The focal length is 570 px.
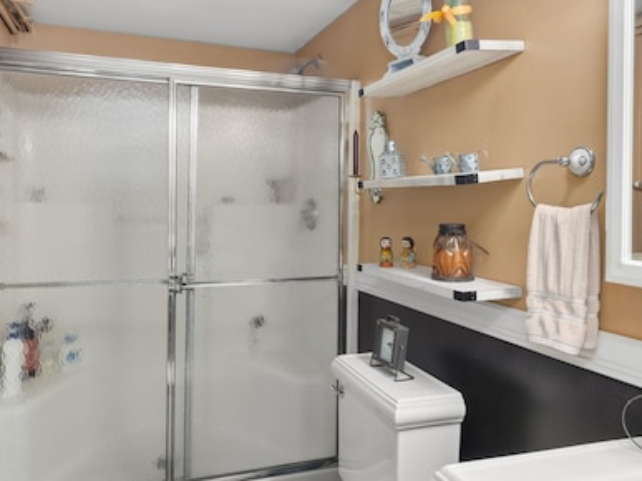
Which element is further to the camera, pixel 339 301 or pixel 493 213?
pixel 339 301

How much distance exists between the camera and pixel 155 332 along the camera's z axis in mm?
2380

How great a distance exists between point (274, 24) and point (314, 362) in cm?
171

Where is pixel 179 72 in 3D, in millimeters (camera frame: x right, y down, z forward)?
(-588, -695, 2359)

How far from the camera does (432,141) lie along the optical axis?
2.08 meters

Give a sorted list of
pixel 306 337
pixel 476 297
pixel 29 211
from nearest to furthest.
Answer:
1. pixel 476 297
2. pixel 29 211
3. pixel 306 337

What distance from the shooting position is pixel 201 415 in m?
2.46

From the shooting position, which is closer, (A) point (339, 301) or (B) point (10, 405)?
(B) point (10, 405)

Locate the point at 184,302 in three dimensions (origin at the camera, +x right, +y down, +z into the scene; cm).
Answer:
(-59, 27, 241)

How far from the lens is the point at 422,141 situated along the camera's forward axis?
2.14 meters

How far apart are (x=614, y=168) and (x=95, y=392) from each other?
2.05m

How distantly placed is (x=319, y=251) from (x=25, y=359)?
4.37 feet

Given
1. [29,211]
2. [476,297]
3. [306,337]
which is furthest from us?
[306,337]

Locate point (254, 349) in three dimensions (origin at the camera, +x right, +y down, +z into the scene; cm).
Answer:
(-31, 50, 255)

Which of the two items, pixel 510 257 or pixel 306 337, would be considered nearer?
pixel 510 257

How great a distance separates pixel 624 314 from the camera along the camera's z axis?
1.33m

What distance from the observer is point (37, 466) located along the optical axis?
7.23ft

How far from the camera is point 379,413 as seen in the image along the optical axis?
5.56 feet

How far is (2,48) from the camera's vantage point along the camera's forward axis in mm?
2097

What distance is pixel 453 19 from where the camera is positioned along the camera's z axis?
1734 mm

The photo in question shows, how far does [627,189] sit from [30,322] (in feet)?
6.84

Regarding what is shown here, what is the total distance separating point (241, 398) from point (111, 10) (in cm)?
195

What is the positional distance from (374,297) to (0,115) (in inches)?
65.7
